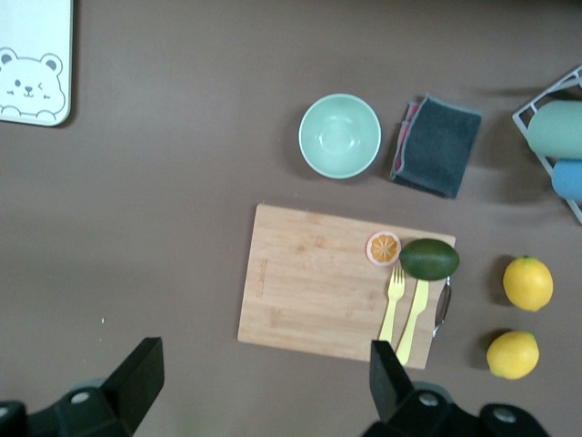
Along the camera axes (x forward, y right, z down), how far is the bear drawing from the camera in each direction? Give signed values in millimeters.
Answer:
(560, -420, -206)
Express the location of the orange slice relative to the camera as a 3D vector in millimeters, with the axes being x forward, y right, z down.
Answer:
(571, 146, 43)
